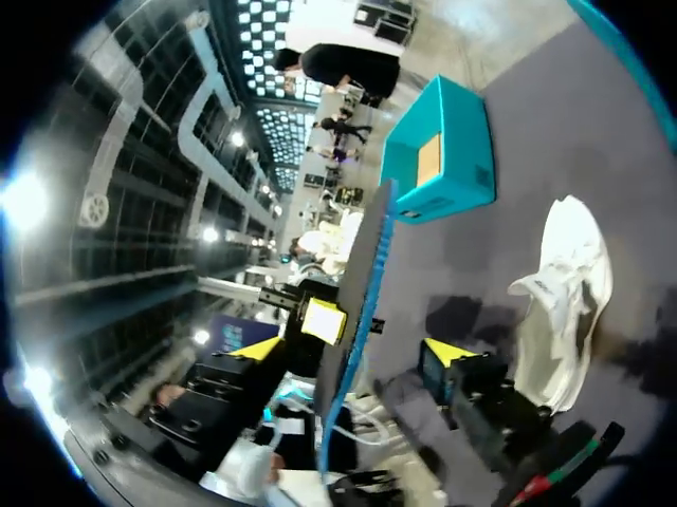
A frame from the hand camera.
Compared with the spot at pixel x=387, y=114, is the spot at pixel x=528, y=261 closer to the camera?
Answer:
Yes.
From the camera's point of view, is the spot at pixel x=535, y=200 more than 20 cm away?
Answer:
Yes.
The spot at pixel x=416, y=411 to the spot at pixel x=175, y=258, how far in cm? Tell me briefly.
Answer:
Best guess: 630.6 cm.
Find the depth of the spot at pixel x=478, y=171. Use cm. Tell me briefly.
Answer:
Approximately 36.3 cm.
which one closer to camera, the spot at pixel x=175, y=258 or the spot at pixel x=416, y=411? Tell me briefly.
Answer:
Going with the spot at pixel x=416, y=411.
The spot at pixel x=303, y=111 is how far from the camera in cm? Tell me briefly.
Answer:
Approximately 593.5 cm.
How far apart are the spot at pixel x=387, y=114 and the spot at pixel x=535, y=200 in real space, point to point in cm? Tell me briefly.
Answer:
Just about 456.6 cm.
